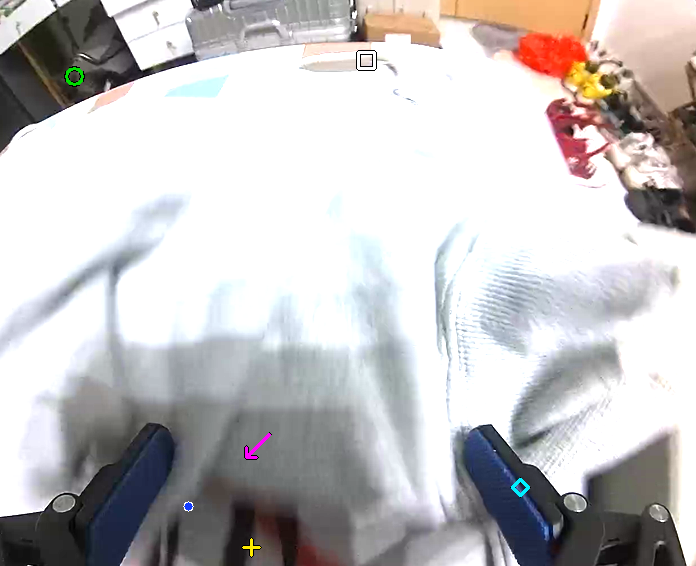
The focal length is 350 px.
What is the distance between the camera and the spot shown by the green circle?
About 103.7 cm
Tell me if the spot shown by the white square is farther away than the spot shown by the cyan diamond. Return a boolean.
True
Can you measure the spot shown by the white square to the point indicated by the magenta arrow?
About 26.7 cm
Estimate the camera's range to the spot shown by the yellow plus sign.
About 8.0 cm
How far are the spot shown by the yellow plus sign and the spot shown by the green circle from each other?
About 191.1 cm
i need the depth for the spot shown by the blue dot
About 8.4 cm
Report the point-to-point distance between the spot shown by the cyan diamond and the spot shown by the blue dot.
About 9.7 cm
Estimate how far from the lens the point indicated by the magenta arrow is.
About 8.8 cm
